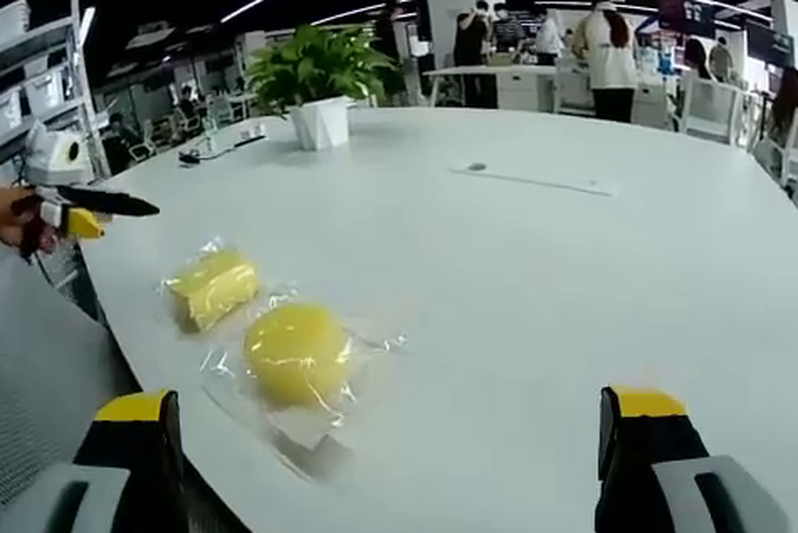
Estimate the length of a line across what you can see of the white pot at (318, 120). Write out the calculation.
True span: about 13.4 cm
Edge pixels: (295, 130), (346, 119)
Apparent span = sqrt((346 - 295)^2 + (130 - 119)^2) = 52 px
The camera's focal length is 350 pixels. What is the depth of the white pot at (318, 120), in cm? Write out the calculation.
Depth = focal length * true span / apparent span = 350 * 13.4 / 52 = 90.2 cm
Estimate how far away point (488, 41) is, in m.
3.725
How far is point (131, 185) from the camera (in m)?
1.019
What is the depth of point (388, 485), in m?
0.177
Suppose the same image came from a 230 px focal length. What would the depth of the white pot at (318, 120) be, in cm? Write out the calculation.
Depth = focal length * true span / apparent span = 230 * 13.4 / 52 = 59.3 cm
